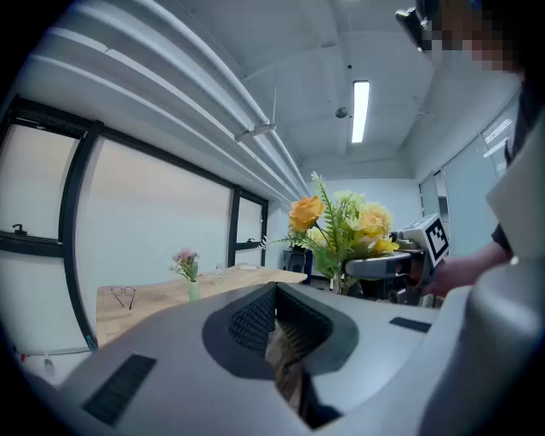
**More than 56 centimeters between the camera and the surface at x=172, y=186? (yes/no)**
yes

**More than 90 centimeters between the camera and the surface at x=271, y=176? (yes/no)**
yes

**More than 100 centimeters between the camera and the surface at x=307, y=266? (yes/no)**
yes

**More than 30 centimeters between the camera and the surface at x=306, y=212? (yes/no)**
no

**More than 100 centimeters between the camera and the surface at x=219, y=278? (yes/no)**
no

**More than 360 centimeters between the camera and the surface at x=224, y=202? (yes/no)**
no

